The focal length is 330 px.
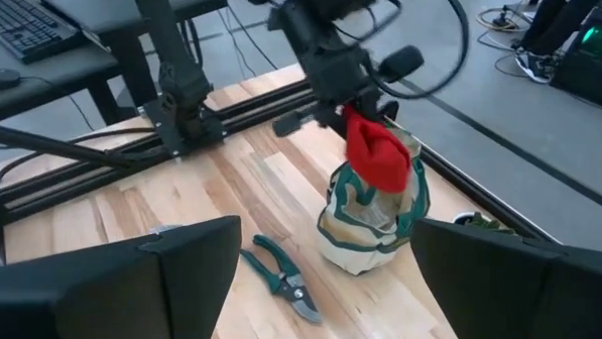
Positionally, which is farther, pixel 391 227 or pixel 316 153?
pixel 316 153

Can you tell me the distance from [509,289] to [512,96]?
284.1 centimetres

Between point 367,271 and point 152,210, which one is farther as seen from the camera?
point 152,210

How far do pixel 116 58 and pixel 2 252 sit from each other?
524 mm

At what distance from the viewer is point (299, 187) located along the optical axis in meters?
0.625

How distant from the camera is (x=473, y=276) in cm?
8.4

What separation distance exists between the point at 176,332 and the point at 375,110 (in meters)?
0.342

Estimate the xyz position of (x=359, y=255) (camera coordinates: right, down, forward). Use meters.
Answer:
(0.079, 0.116, 0.439)

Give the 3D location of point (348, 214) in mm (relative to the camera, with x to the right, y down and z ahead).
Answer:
(60, 57, 416)

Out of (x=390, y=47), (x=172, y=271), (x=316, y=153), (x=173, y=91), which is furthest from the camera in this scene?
(x=390, y=47)

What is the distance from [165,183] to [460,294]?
61.8 centimetres

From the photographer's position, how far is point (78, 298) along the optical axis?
43mm

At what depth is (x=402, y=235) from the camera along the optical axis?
1.320 ft

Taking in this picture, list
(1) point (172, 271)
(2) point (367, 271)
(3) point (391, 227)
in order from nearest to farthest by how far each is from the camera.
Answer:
1. (1) point (172, 271)
2. (3) point (391, 227)
3. (2) point (367, 271)

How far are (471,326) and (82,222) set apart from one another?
0.642m

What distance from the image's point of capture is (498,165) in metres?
1.918

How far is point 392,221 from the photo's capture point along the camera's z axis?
42.8 centimetres

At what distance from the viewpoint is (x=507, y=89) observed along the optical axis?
8.109 feet

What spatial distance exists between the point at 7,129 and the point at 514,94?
2846mm

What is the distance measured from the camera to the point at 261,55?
106.74 inches

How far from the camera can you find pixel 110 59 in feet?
2.708

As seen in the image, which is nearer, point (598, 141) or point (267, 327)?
point (267, 327)

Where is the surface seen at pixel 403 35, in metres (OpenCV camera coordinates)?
(0.951, -1.237, 3.035)
